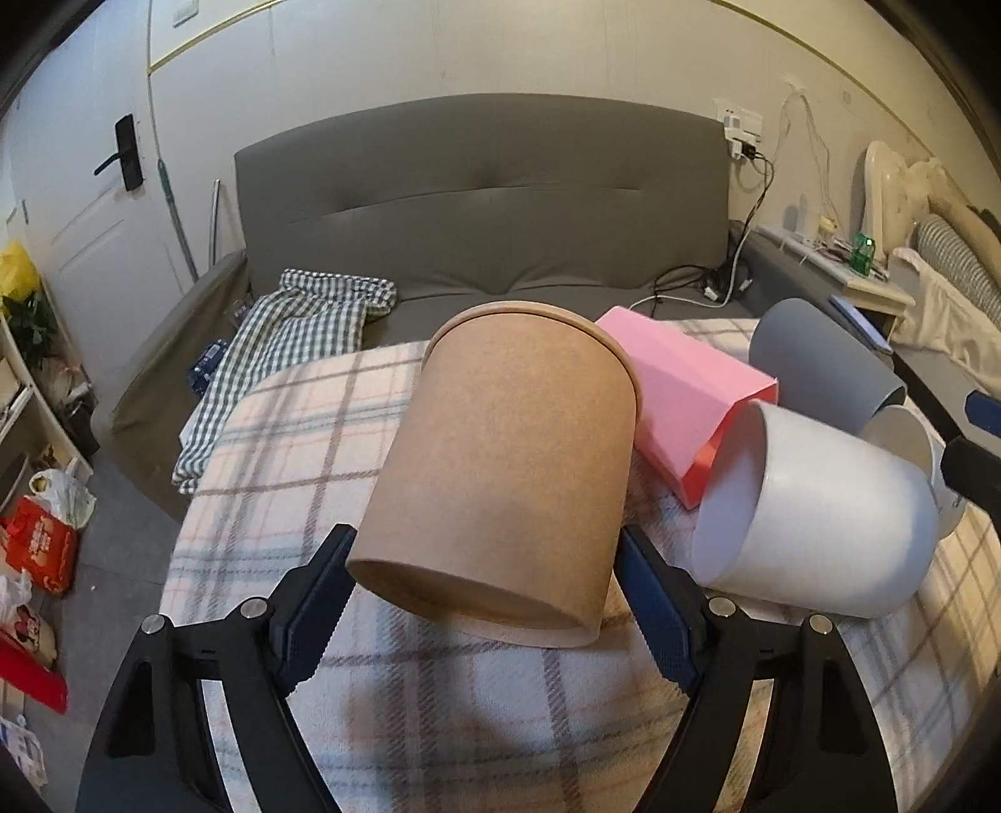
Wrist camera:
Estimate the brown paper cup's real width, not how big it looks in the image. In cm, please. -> About 7cm across.
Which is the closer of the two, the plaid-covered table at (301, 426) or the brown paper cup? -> The brown paper cup is closer.
